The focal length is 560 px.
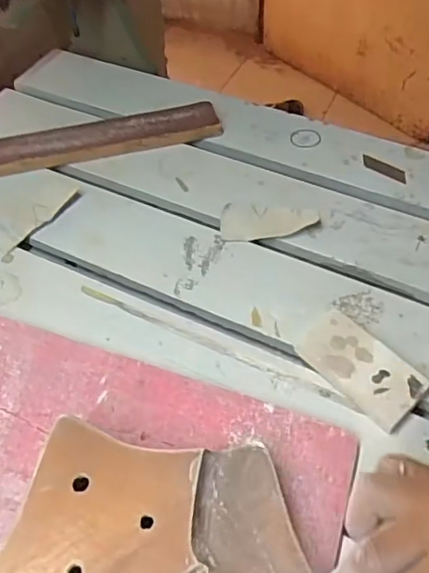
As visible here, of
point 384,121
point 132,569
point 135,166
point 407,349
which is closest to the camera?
point 132,569

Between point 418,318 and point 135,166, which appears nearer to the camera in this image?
point 418,318

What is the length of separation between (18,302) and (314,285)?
0.268 meters

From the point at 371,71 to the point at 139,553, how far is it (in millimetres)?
1737

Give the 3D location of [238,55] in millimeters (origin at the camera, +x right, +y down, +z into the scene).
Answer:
(92, -870, 2049)

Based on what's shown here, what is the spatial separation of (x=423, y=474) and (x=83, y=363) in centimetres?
26.2

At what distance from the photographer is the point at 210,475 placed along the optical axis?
1.229ft

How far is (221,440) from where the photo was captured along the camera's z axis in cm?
42.2

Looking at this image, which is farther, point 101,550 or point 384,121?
point 384,121

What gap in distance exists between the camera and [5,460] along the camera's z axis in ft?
1.369

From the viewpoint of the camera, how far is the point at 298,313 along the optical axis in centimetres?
49.4

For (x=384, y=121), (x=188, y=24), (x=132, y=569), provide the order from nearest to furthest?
1. (x=132, y=569)
2. (x=384, y=121)
3. (x=188, y=24)

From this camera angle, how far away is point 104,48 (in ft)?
2.419

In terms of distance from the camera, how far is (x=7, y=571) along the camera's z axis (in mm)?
334

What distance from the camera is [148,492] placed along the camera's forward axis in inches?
14.16

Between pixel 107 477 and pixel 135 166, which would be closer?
pixel 107 477

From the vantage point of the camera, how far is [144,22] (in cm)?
135.7

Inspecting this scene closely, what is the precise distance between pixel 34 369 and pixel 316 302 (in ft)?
0.795

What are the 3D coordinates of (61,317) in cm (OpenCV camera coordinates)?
(-13.4, 2.6, 49.8)

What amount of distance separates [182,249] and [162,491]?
0.241 meters

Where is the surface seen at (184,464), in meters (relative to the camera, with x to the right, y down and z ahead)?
(-0.019, 0.111, 0.368)

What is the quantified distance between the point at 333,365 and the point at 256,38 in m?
1.885

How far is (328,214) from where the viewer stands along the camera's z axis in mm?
560
